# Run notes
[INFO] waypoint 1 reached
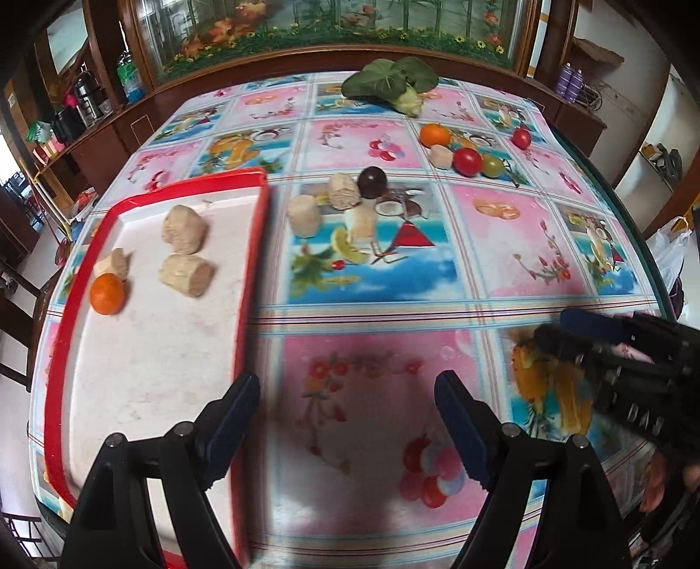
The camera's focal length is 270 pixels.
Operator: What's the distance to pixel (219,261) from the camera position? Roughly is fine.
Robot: about 7 inches
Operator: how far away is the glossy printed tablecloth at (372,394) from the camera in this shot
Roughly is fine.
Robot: about 6 inches
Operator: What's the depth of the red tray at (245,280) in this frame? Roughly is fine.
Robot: about 6 inches
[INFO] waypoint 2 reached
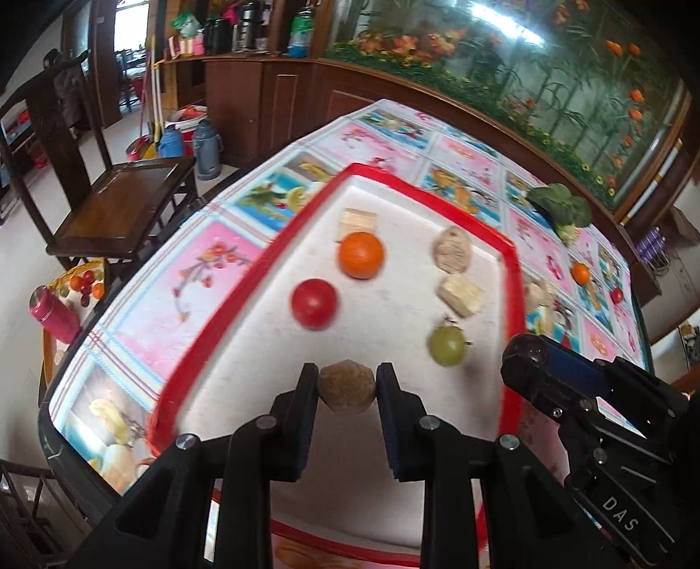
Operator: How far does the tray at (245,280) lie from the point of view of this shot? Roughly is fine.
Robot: about 6 inches
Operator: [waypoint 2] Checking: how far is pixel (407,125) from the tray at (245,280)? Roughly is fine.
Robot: about 18 inches
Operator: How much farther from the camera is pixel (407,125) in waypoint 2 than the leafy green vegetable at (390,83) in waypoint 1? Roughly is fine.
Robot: 6 inches
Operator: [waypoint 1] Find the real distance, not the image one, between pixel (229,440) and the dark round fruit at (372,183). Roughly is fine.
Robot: about 8 inches
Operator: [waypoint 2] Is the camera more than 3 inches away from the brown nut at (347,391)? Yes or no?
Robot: yes
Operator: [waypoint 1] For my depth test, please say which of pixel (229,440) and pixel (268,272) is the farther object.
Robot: pixel (268,272)
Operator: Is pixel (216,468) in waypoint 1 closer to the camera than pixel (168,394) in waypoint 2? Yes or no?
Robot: yes
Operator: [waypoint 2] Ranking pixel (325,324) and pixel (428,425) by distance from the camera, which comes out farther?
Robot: pixel (325,324)
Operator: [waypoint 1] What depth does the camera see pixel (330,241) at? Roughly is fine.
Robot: about 8 inches
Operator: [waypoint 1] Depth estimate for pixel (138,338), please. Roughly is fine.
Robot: about 6 inches
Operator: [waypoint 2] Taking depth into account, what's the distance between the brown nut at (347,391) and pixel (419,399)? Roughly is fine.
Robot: about 1 inch
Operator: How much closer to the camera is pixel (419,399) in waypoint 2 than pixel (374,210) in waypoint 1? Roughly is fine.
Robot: 5 inches
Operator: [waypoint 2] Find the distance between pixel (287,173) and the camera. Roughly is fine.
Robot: about 10 inches
